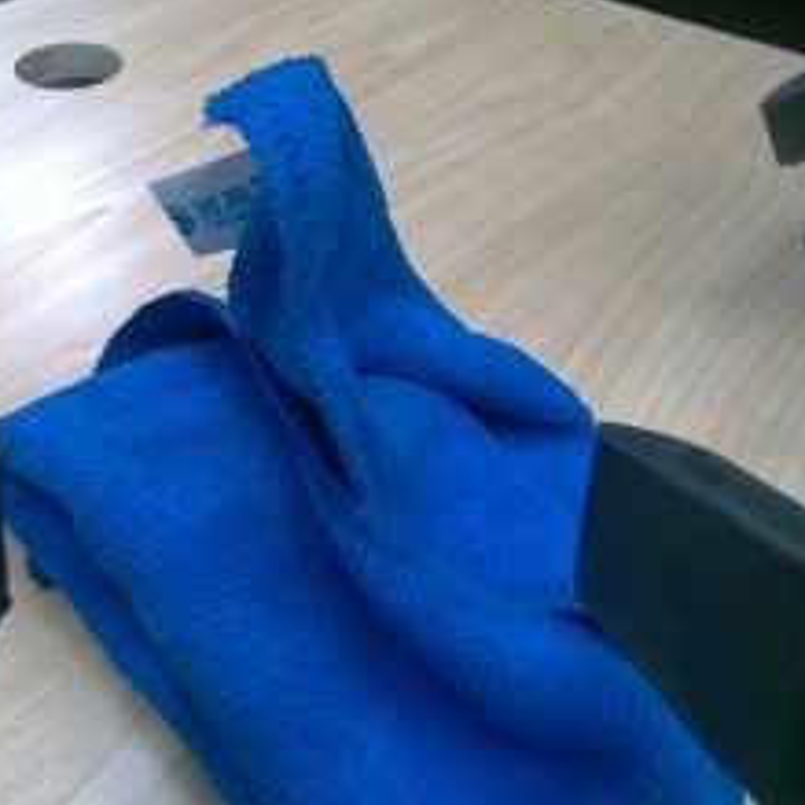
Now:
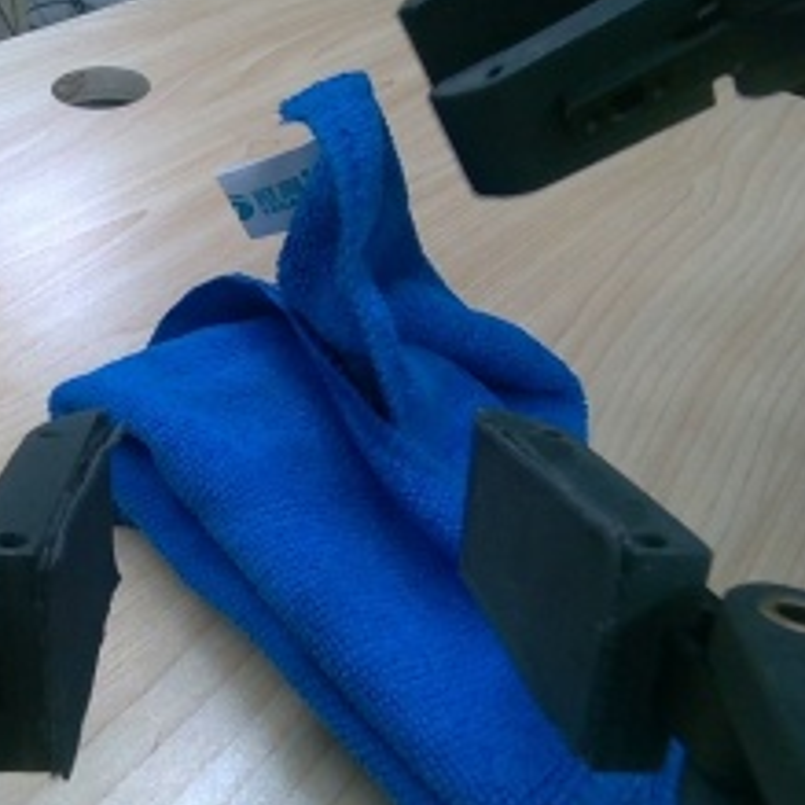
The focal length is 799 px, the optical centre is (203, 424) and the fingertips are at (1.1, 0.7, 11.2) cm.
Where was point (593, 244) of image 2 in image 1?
[610, 241]
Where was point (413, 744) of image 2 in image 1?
out of view
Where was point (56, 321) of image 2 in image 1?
out of view
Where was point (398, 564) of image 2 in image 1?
[365, 659]
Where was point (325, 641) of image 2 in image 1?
[266, 773]
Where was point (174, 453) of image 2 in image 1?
[97, 522]
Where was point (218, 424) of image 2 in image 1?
[154, 482]
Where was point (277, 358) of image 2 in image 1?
[235, 390]
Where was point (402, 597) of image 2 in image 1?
[366, 707]
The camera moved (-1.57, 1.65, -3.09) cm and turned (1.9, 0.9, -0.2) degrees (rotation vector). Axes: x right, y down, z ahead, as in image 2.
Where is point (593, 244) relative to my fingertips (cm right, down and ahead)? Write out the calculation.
Same point in image 1: (610, 241)
Lens distortion: small
Corrected for the turn = (610, 241) rotated by (-1.9, -0.9, 0.2) degrees = (592, 271)
Parallax in y = 271 − 244 = 27 px
Pixels from centre = 271 − 424 = -153 px
Depth = (focal length × move down − pixels from centre × move ahead) ÷ parallax = (799 × 1.65 − (-153) × (-3.09)) ÷ 27 = (1318.35 − 472.77) ÷ 27 = 845.58 ÷ 27 = 31.3 cm
Right of the camera ≈ 15.5 cm
Down from the camera ≈ -7.1 cm
Offset = (right, down, depth) − fingertips = (15.5, -7.1, 31.3) − (1.1, 0.7, 11.2) = (14.4, -7.8, 20.1) cm
Between the fingers? no
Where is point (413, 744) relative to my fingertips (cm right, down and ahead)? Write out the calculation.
Same point in image 1: out of view, so can't triangulate
Depth by eye ≈ 14.0 cm
Right of the camera = (x − centre x) × depth ÷ focal length = (413 − 203) × 14.0 ÷ 799 = 3.7 cm
Down from the camera = (y − centre y) × depth ÷ focal length = (744 − 424) × 14.0 ÷ 799 = 5.6 cm
Offset = (right, down, depth) − fingertips = (3.7, 5.6, 14.0) − (1.1, 0.7, 11.2) = (2.6, 4.9, 2.8) cm
Between the fingers? no
